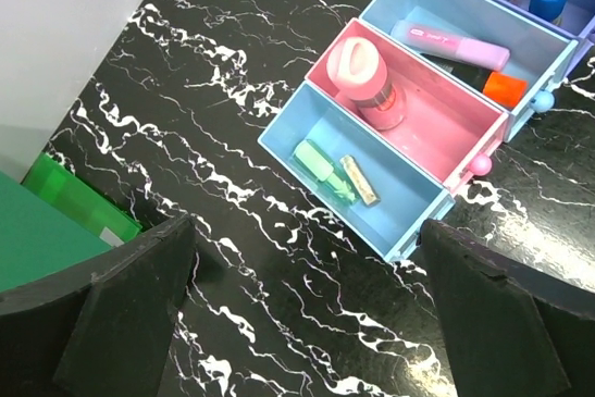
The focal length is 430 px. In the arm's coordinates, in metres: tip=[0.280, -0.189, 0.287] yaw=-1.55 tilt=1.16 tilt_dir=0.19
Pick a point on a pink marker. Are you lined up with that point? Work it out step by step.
Pink marker: pixel (433, 41)
Going straight down, the gripper lands at: (410, 264)
Offset right in the picture ≈ 0.036 m
Offset up in the picture ≈ 0.214 m
Picture right, in the arm's axes = (cos(yaw), sin(yaw)) = (cos(-1.55), sin(-1.55)) = (0.021, -1.000)
Picture up, in the arm's axes = (-sin(yaw), cos(yaw)) = (1.000, 0.021)
Move = offset right * picture right + offset up * picture up = 0.036 * (0.021, -1.000) + 0.214 * (1.000, 0.021) = (0.215, -0.032) m
Goal = tip + move = (0.280, -0.189) + (0.215, -0.032) = (0.495, -0.221) m
Length of the move = sqrt(0.215^2 + (-0.032)^2) = 0.217 m
Lined up (within 0.02 m)? 0.217 >= 0.02, so no
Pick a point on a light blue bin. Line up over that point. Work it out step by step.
Light blue bin: pixel (413, 197)
Going straight down, the gripper lands at: (410, 264)
Offset right in the picture ≈ 0.007 m
Offset up in the picture ≈ 0.063 m
Picture right, in the arm's axes = (cos(yaw), sin(yaw)) = (cos(-1.55), sin(-1.55)) = (0.021, -1.000)
Picture up, in the arm's axes = (-sin(yaw), cos(yaw)) = (1.000, 0.021)
Move = offset right * picture right + offset up * picture up = 0.007 * (0.021, -1.000) + 0.063 * (1.000, 0.021) = (0.063, -0.006) m
Goal = tip + move = (0.280, -0.189) + (0.063, -0.006) = (0.343, -0.195) m
Length of the move = sqrt(0.063^2 + (-0.006)^2) = 0.063 m
Lined up before the move (within 0.02 m)? 0.063 >= 0.02, so no
